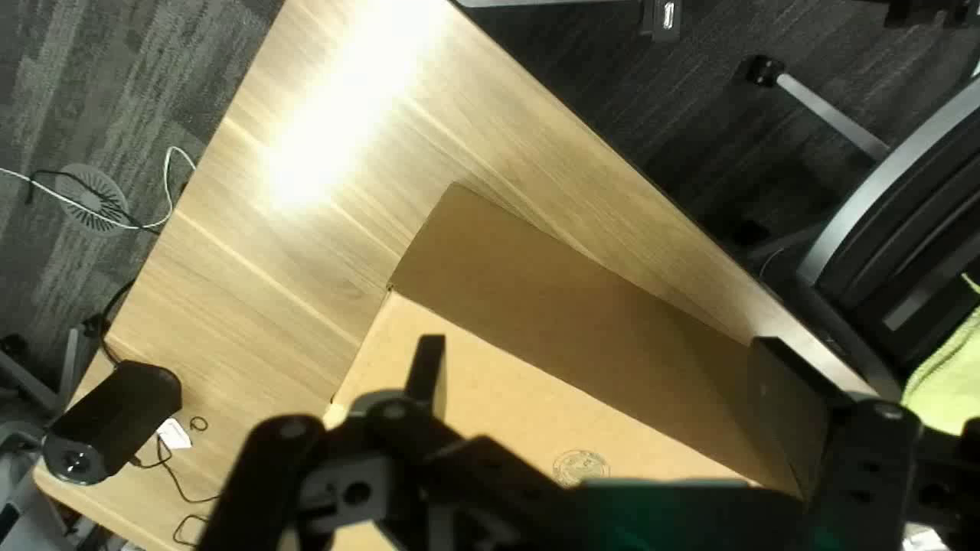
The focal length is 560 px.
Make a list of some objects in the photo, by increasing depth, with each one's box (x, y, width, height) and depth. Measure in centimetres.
- yellow-green cloth: [902, 308, 78, 127]; 43.0 cm
- brown cardboard box: [326, 186, 472, 307]; 48.4 cm
- black cylindrical speaker: [42, 361, 139, 124]; 78.3 cm
- black office chair: [746, 57, 234, 342]; 78.5 cm
- black cable: [129, 416, 91, 88]; 101.7 cm

